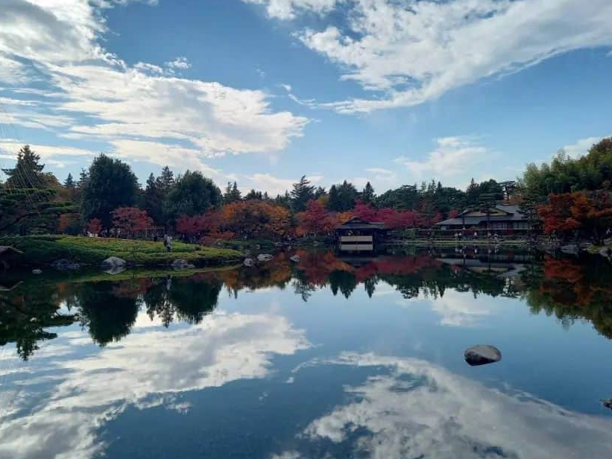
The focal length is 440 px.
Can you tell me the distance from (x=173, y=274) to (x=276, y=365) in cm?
2343

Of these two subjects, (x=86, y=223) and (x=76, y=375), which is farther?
(x=86, y=223)

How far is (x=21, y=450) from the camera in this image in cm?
703

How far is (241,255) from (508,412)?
3992cm

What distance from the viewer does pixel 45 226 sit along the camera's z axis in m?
48.7

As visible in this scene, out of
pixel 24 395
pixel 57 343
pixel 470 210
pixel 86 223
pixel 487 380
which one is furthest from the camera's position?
pixel 470 210

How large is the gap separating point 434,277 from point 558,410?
862 inches

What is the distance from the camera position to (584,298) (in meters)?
21.3

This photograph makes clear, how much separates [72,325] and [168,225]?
46094mm

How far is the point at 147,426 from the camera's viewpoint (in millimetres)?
7988

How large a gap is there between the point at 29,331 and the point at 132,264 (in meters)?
25.1

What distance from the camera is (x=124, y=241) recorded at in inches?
1737

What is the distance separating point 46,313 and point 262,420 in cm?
1331

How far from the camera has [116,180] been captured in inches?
2238

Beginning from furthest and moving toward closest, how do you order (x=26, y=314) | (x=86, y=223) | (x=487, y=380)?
(x=86, y=223), (x=26, y=314), (x=487, y=380)

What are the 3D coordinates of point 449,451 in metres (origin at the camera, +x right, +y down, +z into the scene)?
(2.29, 3.58, 7.60)

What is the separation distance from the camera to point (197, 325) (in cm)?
1648

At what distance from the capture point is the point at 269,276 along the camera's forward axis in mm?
33254

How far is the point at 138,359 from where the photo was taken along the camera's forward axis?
12011mm

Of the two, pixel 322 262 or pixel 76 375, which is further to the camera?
pixel 322 262

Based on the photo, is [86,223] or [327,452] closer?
[327,452]

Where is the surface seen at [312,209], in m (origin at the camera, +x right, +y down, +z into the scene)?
(0.88, -3.22, 68.59)

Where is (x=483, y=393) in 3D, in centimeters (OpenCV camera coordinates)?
(382, 355, 1021)
